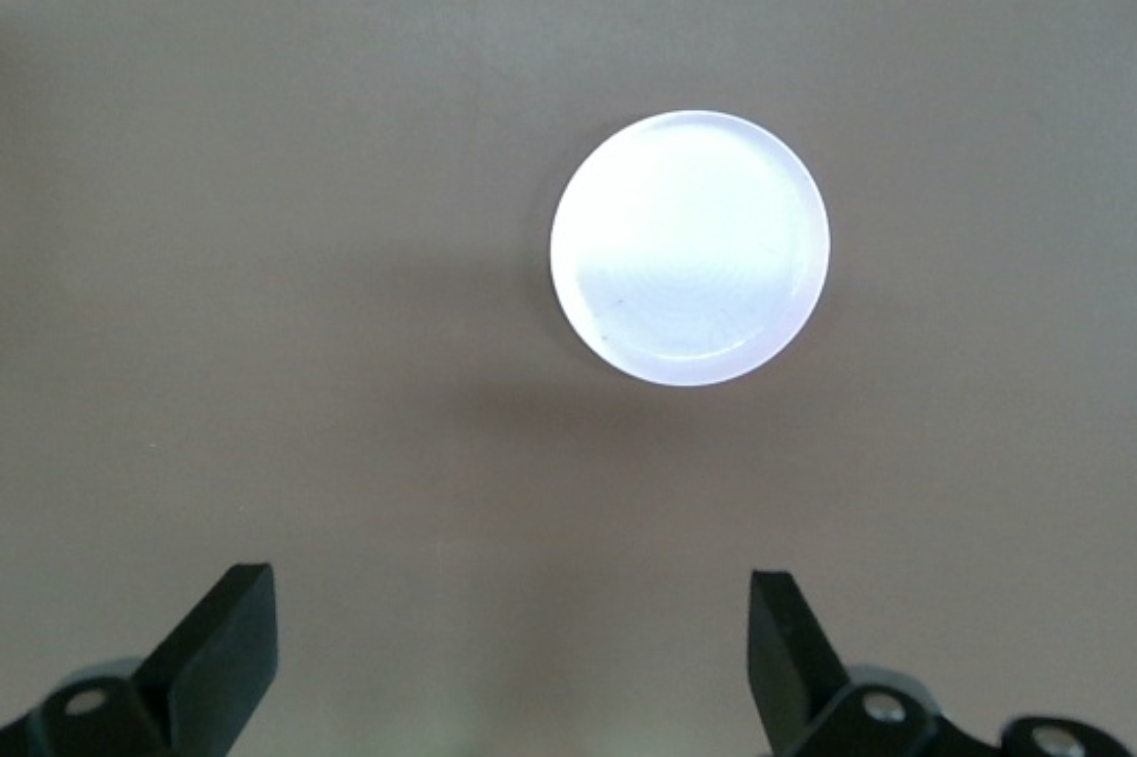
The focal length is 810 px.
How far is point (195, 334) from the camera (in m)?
0.562
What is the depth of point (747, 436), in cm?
57.9
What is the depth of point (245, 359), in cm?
56.6
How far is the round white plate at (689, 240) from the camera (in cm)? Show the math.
Real size ~ 18.5 cm
Edge pixels: (551, 248), (829, 248)
Size in the image = 829 - 551 = 278 px
Distance from the camera = focal length * real size / size in the image = 810 * 18.5 / 278 = 53.9 cm
